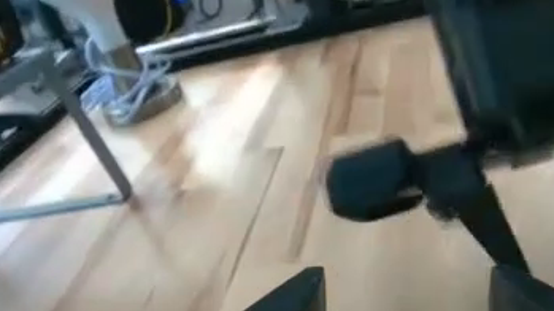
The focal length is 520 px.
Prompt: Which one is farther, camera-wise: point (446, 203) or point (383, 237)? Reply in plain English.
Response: Between point (446, 203) and point (383, 237), the one lying at greater depth is point (383, 237).

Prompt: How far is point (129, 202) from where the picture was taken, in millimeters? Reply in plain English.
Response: The distance between the lens and point (129, 202) is 472 mm.

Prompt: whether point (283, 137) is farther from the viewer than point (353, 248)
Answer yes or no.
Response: yes

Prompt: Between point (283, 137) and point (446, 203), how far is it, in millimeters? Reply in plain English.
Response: The direct distance between point (446, 203) and point (283, 137) works out to 287 mm.

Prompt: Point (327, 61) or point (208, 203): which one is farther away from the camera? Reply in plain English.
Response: Of the two, point (327, 61) and point (208, 203), the farther is point (327, 61).

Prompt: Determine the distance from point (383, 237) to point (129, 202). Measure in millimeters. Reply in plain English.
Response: A string stretched from point (383, 237) to point (129, 202) would measure 250 mm.

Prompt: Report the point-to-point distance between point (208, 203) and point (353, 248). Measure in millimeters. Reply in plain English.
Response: The distance separating point (208, 203) and point (353, 248) is roughly 149 mm.

